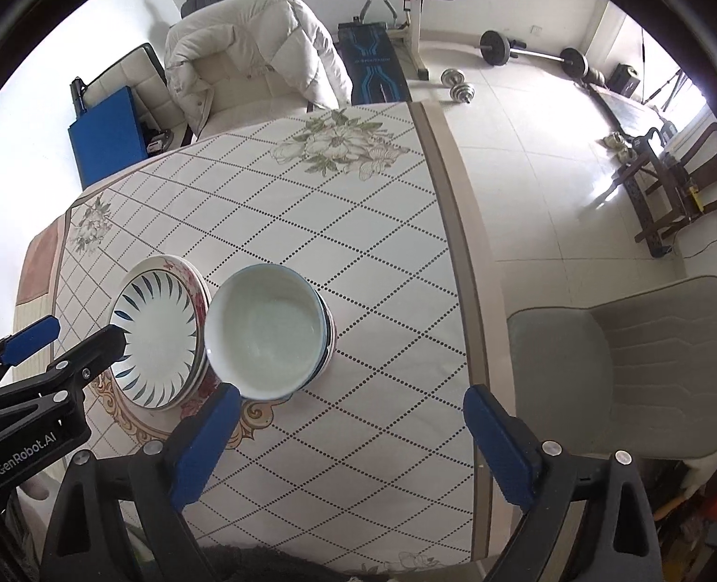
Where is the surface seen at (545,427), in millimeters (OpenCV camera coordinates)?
(407, 287, 483)

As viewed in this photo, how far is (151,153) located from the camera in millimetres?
762

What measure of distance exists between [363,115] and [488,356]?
0.370m

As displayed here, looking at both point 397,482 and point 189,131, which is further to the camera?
point 189,131

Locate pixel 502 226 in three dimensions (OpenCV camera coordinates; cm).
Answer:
(58.6, -26.8, 106.4)

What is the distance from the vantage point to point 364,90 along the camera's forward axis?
3.700ft

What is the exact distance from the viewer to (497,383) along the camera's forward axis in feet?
0.925

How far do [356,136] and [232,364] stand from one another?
0.334m

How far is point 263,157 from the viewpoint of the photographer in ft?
1.235

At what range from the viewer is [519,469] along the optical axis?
64mm

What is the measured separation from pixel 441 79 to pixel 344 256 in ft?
4.973

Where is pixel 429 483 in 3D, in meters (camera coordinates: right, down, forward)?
(0.080, 0.209, 0.262)

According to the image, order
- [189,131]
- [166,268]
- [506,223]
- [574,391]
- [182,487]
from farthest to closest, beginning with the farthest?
[506,223]
[189,131]
[574,391]
[166,268]
[182,487]

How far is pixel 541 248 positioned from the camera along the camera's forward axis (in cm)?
103.1

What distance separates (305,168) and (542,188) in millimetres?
1221

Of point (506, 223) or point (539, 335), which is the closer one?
point (539, 335)

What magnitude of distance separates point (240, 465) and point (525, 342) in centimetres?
56.6

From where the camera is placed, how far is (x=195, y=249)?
0.350m

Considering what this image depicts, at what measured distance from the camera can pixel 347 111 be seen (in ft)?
1.261

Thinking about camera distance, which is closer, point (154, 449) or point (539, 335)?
point (154, 449)

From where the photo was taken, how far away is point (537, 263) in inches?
40.09

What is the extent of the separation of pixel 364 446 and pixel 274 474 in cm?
11.1

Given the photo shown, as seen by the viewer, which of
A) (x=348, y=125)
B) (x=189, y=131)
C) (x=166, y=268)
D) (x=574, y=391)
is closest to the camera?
(x=166, y=268)
